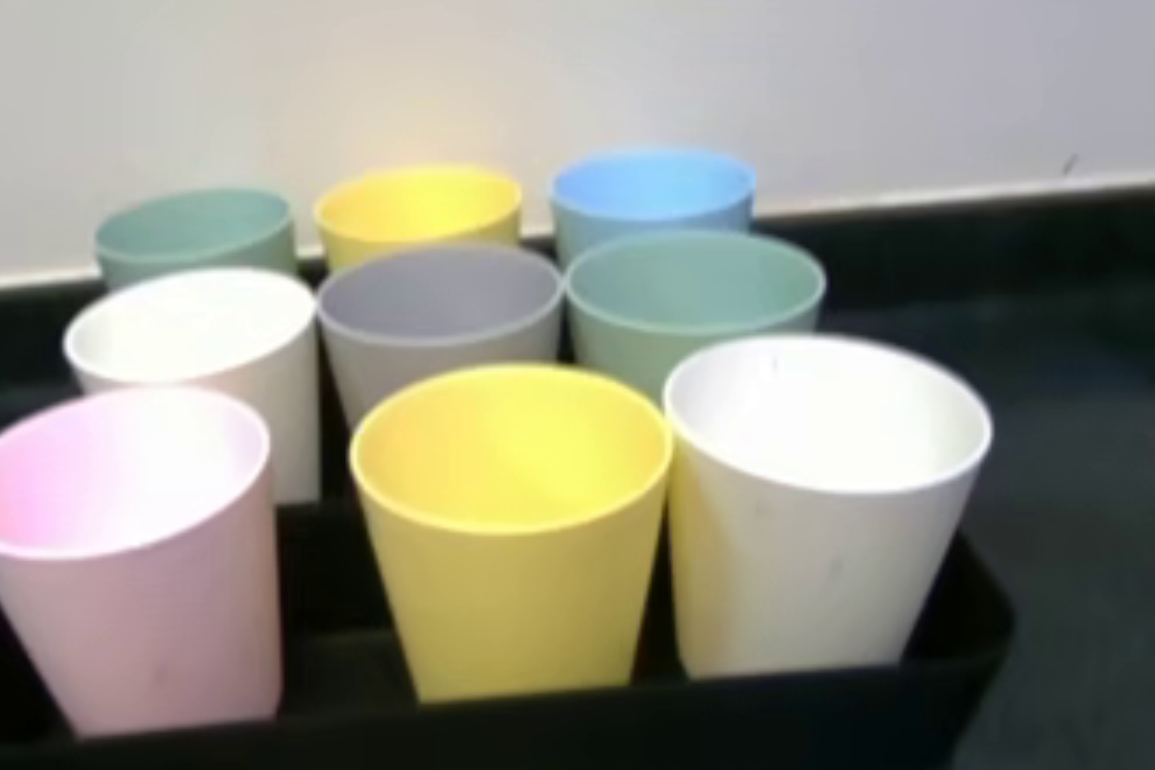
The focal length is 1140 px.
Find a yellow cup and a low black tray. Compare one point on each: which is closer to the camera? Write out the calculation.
Yellow cup: pixel (512, 453), depth ~ 33.7 cm
Low black tray: pixel (362, 754), depth ~ 29.1 cm
Depths: 29.1 < 33.7
Answer: low black tray
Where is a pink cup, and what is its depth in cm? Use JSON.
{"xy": [113, 498], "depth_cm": 32.7}
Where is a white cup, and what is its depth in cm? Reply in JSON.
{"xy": [831, 428], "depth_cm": 33.8}
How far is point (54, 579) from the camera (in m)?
0.27
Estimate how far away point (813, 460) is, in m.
0.34
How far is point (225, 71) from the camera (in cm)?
52.8
